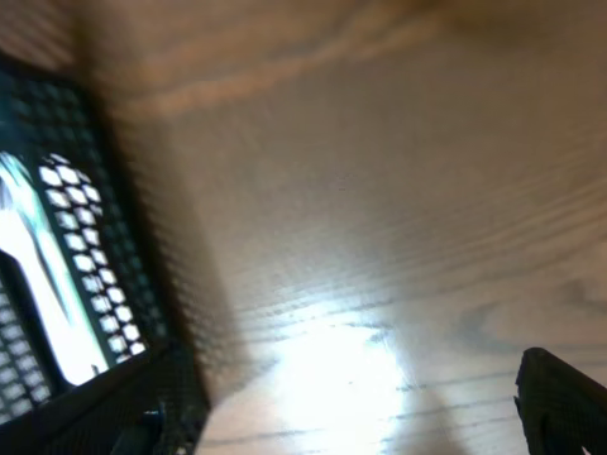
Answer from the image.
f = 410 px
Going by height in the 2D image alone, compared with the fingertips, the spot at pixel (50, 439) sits lower.
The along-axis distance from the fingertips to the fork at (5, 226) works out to 182 millimetres.
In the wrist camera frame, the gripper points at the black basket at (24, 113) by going up.
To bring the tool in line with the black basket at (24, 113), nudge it left.
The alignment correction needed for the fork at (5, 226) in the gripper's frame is 241 millimetres left and 47 millimetres down.
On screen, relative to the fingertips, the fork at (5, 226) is higher.
